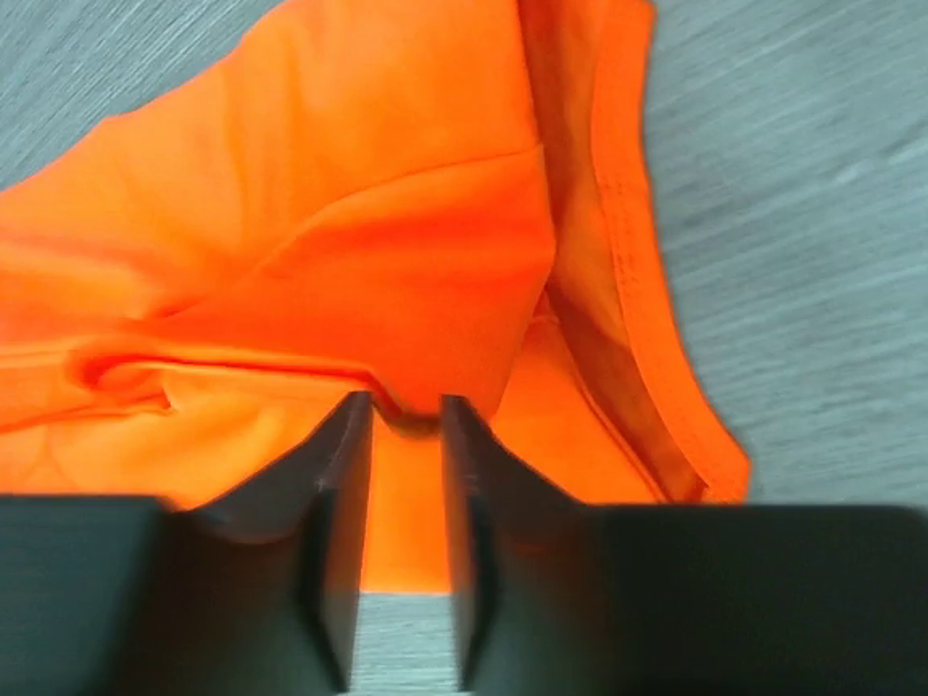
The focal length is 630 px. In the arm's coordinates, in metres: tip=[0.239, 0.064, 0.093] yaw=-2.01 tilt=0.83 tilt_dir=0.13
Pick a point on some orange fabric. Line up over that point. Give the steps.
Orange fabric: pixel (389, 202)
Spot straight below the gripper: (514, 346)
Offset right in the picture ≈ -0.048 m
Offset up in the picture ≈ 0.046 m
Picture right, in the arm's axes = (cos(yaw), sin(yaw)) = (cos(-2.01), sin(-2.01)) = (-0.425, -0.905)
Picture up, in the arm's axes = (-sin(yaw), cos(yaw)) = (0.905, -0.425)
Move = offset right × picture right + offset up × picture up = -0.048 × (-0.425, -0.905) + 0.046 × (0.905, -0.425) = (0.062, 0.024) m
Goal = tip + move = (0.239, 0.064) + (0.062, 0.024) = (0.301, 0.088) m
Length of the move = √(0.062² + 0.024²) = 0.066 m
Lined up already (within 0.02 m)? 0.066 ≥ 0.02, so no
